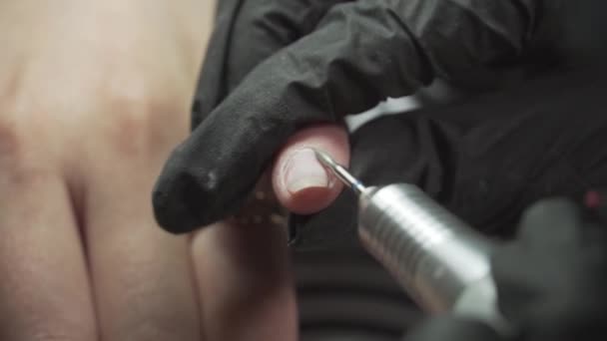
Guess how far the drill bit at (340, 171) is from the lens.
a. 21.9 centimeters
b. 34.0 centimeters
a
